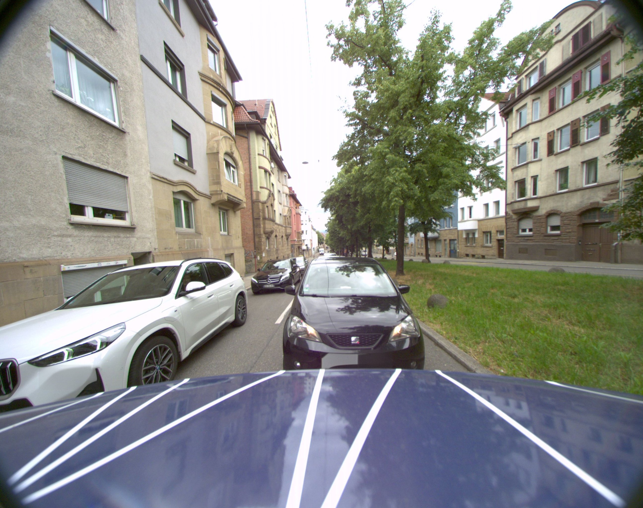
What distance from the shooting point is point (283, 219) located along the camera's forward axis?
3395 cm

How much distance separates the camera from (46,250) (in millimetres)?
5357

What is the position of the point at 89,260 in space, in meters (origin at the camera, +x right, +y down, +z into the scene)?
(-6.47, 0.12, 6.26)

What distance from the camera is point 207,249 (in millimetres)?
12367

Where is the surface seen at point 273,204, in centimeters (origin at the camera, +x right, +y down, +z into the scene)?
(-551, -584, 2552)

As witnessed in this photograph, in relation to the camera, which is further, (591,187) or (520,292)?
(591,187)

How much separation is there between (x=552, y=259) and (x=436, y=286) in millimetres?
17896

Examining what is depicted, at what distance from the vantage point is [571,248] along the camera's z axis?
55.7 feet

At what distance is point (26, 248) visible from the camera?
4.99m

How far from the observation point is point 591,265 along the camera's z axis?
1515 cm

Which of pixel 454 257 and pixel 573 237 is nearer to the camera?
pixel 573 237

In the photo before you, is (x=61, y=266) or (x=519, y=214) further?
(x=519, y=214)

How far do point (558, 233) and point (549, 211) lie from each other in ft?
6.24

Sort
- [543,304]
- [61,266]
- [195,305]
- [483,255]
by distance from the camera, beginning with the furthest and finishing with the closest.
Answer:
[483,255] > [61,266] > [543,304] > [195,305]

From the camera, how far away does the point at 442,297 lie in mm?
6586

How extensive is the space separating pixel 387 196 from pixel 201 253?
31.2 feet

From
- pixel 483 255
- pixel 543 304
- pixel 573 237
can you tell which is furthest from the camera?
pixel 483 255

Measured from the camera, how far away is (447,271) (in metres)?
12.3

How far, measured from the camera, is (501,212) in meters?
23.7

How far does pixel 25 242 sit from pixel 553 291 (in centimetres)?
1297

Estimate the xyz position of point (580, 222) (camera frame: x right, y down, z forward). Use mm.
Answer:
(18935, -2497, 16579)

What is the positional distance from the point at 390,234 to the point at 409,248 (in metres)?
29.0

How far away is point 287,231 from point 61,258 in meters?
30.0
